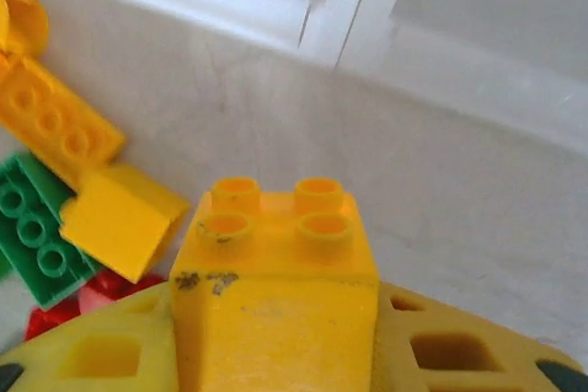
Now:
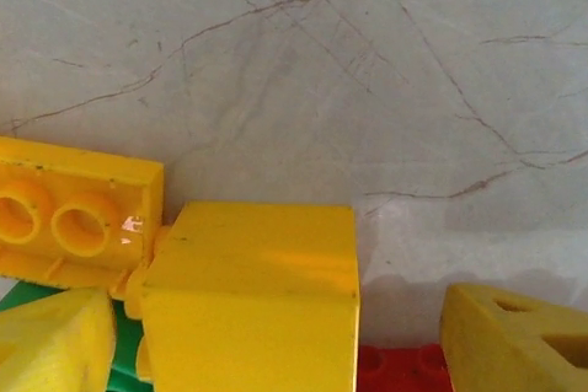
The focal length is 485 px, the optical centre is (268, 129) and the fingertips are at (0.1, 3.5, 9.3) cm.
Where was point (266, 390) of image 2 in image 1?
[111, 240]
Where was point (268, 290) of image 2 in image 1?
[139, 197]
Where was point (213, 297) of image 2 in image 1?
[116, 189]
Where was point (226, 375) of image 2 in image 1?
[100, 225]
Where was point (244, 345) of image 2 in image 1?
[115, 215]
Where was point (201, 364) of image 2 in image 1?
[93, 215]
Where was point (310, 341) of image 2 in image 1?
[143, 226]
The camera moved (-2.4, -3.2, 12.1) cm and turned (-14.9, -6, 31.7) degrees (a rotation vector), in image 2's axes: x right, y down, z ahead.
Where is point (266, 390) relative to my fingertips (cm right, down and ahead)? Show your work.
Same point in image 1: (111, 240)
Lens distortion: small
Without the rotation = (111, 240) rotated by (14.9, 6, -31.7) degrees = (212, 165)
Parallax in y = 165 - 390 = -225 px
Pixels from centre = 165 - 129 = 36 px
Depth = (focal length * move down - pixels from centre * move ahead) / parallax = (485 * (-3.2) - 36 * 12.1) / (-225) = (-1552 - 435.6) / (-225) = -1987.6 / (-225) = 8.8 cm
Right of the camera = (x - centre x) * depth / focal length = (266 - 268) * 8.8 / 485 = 0.0 cm
Down from the camera = (y - centre y) * depth / focal length = (390 - 129) * 8.8 / 485 = 4.7 cm
From the fingertips = (right, down, depth) - fingertips = (0.0, 4.7, 8.8) - (0.1, 3.5, 9.3) = (-0.1, 1.2, -0.5) cm
If I closed now, would that point be between the fingertips? yes
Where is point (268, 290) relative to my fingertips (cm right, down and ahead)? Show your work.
Same point in image 1: (139, 197)
Lens distortion: small
Without the rotation = (139, 197) rotated by (14.9, 6, -31.7) degrees = (211, 118)
Parallax in y = 118 - 290 = -172 px
Pixels from centre = 118 - 129 = -11 px
Depth = (focal length * move down - pixels from centre * move ahead) / parallax = (485 * (-3.2) - (-11) * 12.1) / (-172) = (-1552 - (-133.1)) / (-172) = -1418.9 / (-172) = 8.2 cm
Right of the camera = (x - centre x) * depth / focal length = (268 - 268) * 8.2 / 485 = 0.0 cm
Down from the camera = (y - centre y) * depth / focal length = (290 - 129) * 8.2 / 485 = 2.7 cm
From the fingertips = (right, down, depth) - fingertips = (0.0, 2.7, 8.2) - (0.1, 3.5, 9.3) = (-0.1, -0.8, -1.1) cm
If I closed now, would that point be between the fingertips? maybe
